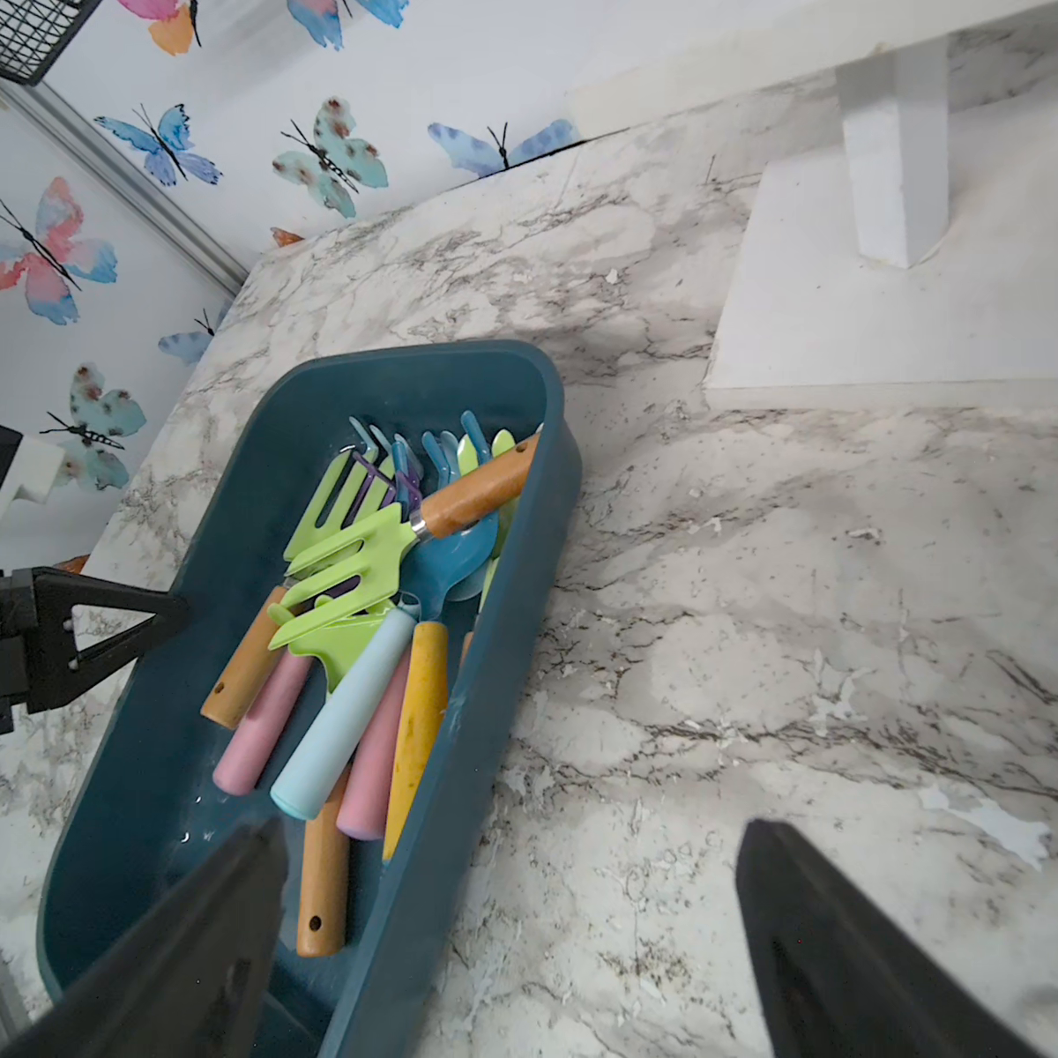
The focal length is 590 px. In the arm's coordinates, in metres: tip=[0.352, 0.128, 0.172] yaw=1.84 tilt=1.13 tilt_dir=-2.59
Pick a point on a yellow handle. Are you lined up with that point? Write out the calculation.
Yellow handle: at (428, 670)
Going straight down, the gripper lands at: (733, 910)
Error right in the picture ~ -0.110 m
Error up in the picture ~ 0.090 m
Picture right, in the arm's axes = (cos(yaw), sin(yaw)) = (cos(1.84), sin(1.84)) = (-0.266, 0.964)
Picture up, in the arm's axes = (-sin(yaw), cos(yaw)) = (-0.964, -0.266)
Move = error right * picture right + error up * picture up = -0.110 * (-0.266, 0.964) + 0.090 * (-0.964, -0.266) = (-0.057, -0.130) m
Target = tip + move = (0.352, 0.128) + (-0.057, -0.130) = (0.295, -0.002) m
Length of the move = sqrt((-0.057)**2 + (-0.130)**2) = 0.142 m
Lined up (within 0.02 m)? 0.142 >= 0.02, so no
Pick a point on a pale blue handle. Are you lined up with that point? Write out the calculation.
Pale blue handle: at (310, 773)
Going straight down, the gripper lands at: (733, 910)
Error right in the picture ~ -0.168 m
Error up in the picture ~ 0.052 m
Picture right, in the arm's axes = (cos(yaw), sin(yaw)) = (cos(1.84), sin(1.84)) = (-0.266, 0.964)
Picture up, in the arm's axes = (-sin(yaw), cos(yaw)) = (-0.964, -0.266)
Move = error right * picture right + error up * picture up = -0.168 * (-0.266, 0.964) + 0.052 * (-0.964, -0.266) = (-0.005, -0.176) m
Target = tip + move = (0.352, 0.128) + (-0.005, -0.176) = (0.347, -0.048) m
Length of the move = sqrt((-0.005)**2 + (-0.176)**2) = 0.176 m
Lined up (within 0.02 m)? 0.176 >= 0.02, so no
